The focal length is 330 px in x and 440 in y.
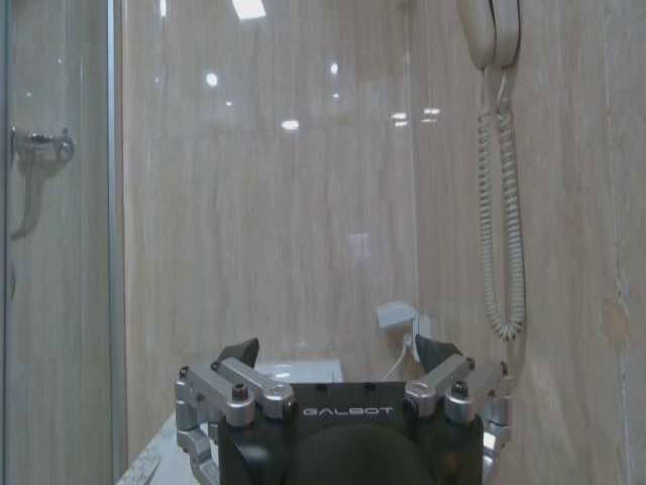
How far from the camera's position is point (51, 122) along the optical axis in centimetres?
119.2

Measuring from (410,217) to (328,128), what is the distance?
1.243ft

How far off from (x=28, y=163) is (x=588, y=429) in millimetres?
1626

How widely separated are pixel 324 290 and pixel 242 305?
296mm

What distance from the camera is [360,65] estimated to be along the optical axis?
117.4cm

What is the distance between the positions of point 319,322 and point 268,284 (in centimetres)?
20.7

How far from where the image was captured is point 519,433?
1.632 ft

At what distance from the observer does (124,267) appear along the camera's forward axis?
118.8cm

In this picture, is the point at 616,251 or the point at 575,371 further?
the point at 575,371

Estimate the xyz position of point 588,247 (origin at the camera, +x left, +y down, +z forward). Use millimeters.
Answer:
(-283, -3, 349)

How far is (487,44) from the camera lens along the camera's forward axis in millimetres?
461

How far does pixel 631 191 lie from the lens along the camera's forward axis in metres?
0.297

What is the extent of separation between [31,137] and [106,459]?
0.925 m

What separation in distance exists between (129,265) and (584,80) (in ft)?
4.346

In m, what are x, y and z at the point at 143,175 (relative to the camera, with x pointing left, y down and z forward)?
(0.688, -0.210, 1.204)

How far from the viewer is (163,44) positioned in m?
1.212

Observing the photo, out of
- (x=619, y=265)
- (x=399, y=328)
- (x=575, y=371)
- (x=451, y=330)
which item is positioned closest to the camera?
(x=619, y=265)

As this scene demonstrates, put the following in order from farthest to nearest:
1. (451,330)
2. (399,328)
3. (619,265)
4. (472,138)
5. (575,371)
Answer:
(399,328), (451,330), (472,138), (575,371), (619,265)

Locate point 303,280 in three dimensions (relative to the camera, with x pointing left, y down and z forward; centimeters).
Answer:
(8.7, 8.0, 115.9)

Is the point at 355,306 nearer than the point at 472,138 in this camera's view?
No

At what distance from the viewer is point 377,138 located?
116.9 cm

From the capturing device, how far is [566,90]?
1.238 feet

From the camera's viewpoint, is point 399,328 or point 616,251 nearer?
point 616,251
